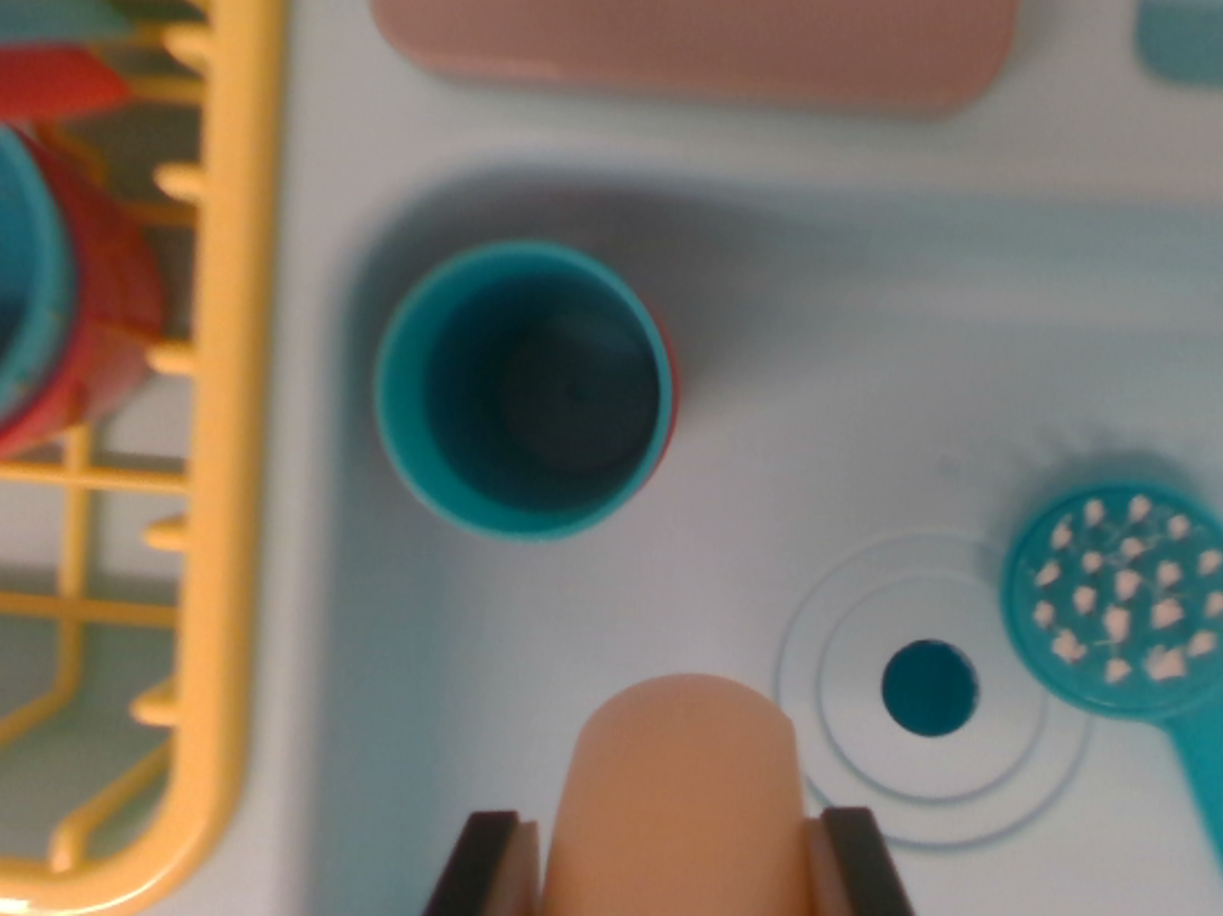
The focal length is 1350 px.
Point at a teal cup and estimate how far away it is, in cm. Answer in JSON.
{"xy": [525, 381], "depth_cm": 24.4}
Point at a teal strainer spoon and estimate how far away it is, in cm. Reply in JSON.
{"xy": [1128, 605], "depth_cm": 23.6}
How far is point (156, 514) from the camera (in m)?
0.260
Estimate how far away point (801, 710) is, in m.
0.257
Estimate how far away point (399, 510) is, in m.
0.225
